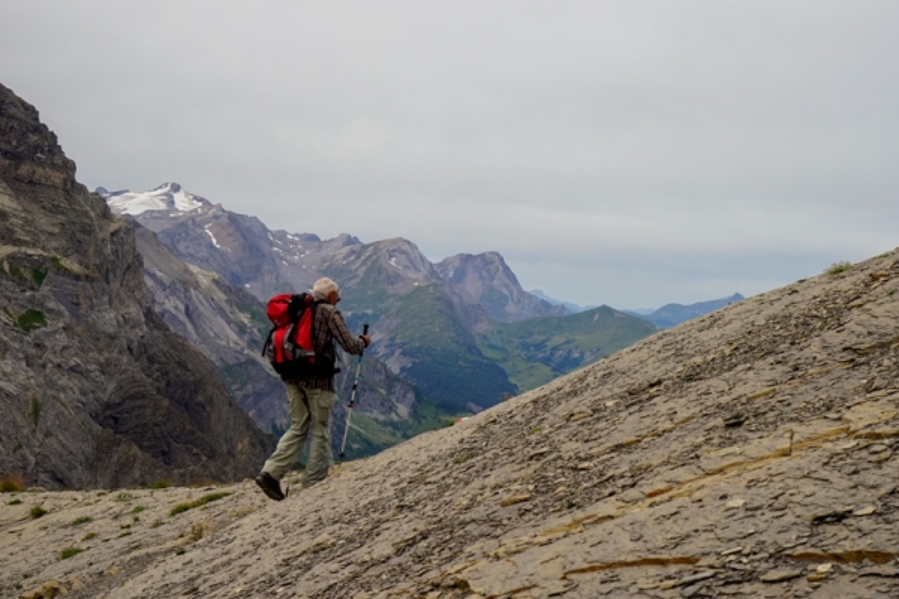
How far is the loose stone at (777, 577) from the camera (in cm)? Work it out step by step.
Edges: (759, 577), (801, 574)
True size ~ 36.7 cm
Size in pixels = sqrt((801 - 759)**2 + (577 - 574)**2) = 42 px
Focal length ~ 640 px
Depth = focal length * true size / size in pixels = 640 * 36.7 / 42 = 559.2 cm
